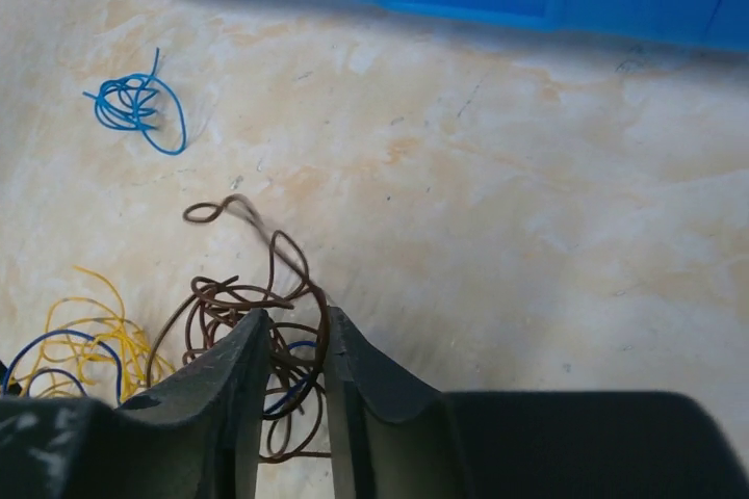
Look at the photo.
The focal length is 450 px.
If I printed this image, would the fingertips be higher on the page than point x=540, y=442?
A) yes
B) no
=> A
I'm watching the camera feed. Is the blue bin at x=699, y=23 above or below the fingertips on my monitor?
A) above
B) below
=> A
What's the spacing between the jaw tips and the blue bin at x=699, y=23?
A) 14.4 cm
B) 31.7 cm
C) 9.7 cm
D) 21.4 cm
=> A
